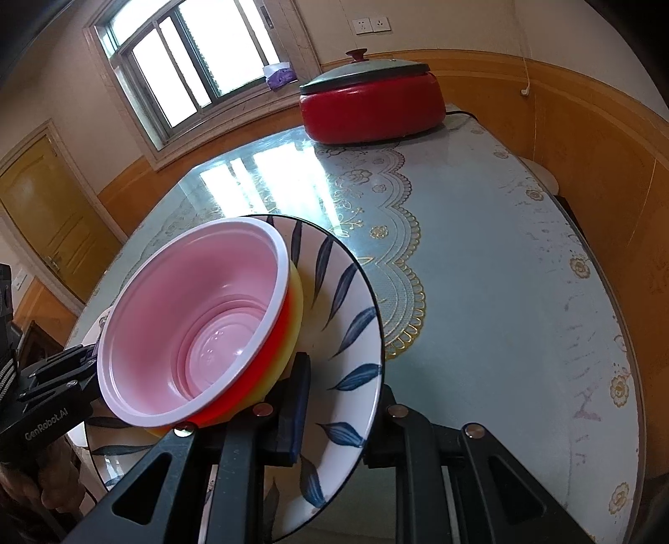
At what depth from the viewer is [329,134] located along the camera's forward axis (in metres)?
0.440

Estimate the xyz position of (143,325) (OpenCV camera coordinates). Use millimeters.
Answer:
(-110, 20, 123)

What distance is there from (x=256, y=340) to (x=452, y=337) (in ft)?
0.490

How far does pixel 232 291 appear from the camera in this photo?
14.4 centimetres

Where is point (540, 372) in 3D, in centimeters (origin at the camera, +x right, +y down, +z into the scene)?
(14.9, 5.7, 13.0)

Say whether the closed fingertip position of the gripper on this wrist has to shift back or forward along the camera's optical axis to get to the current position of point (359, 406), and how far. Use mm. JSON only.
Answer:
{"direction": "back", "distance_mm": 54}

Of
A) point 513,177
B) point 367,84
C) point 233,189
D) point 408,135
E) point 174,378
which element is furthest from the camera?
point 233,189

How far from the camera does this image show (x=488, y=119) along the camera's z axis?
36.59 inches

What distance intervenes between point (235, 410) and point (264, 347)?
0.024m

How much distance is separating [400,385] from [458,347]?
0.166ft

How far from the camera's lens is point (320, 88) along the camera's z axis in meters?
0.374

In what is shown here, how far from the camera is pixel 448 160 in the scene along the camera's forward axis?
32.8 cm

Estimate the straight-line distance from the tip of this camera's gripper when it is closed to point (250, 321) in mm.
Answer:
49

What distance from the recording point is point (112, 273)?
493 mm

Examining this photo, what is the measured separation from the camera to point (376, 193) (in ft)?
1.042

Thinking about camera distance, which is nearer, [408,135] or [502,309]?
[502,309]

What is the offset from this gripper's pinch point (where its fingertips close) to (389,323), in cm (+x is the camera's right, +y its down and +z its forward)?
(4.6, -1.2, 6.8)

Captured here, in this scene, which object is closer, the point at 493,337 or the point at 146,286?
the point at 146,286

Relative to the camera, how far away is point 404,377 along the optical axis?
0.167 metres

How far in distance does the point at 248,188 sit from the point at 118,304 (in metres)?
0.410

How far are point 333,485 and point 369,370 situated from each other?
3.9 cm

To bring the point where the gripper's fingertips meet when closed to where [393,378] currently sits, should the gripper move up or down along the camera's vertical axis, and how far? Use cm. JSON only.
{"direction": "down", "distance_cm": 2.3}

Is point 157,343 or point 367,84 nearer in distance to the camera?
point 157,343

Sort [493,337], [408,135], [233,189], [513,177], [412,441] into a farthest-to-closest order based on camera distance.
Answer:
[233,189] → [408,135] → [513,177] → [493,337] → [412,441]

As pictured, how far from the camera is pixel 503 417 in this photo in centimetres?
12.5

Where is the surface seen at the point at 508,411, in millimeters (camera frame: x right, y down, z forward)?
(118, 78, 126)

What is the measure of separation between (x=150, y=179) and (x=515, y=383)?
2320 millimetres
